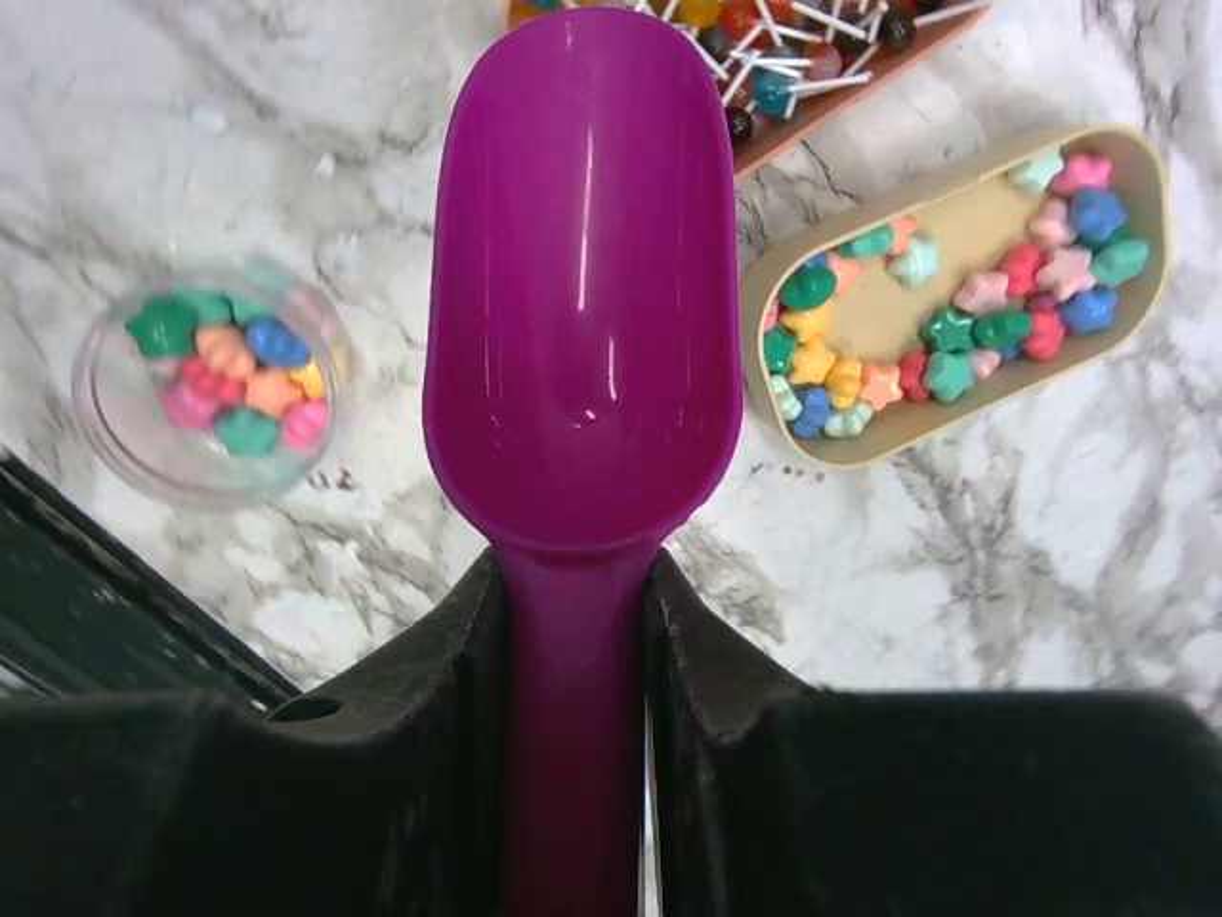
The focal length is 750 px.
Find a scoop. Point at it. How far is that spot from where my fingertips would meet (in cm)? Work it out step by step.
Where the fingertips would meet: pixel (587, 562), depth ≈ 14.9 cm
Scoop: pixel (583, 390), depth ≈ 14.8 cm
Ahead = object depth − fingertip depth = 14.8 − 14.9 = -0.1 cm
Right of the fingertips ≈ -0.1 cm
Down from the fingertips ≈ -3.4 cm
Total distance = √(ahead² + right² + down²) = √((-0.1)² + (-0.1)² + (-3.4)²) = 3.4 cm
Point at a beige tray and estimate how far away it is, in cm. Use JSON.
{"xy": [974, 237], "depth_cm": 34.3}
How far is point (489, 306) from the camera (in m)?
0.147
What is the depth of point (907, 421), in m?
0.349
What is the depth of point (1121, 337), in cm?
33.9
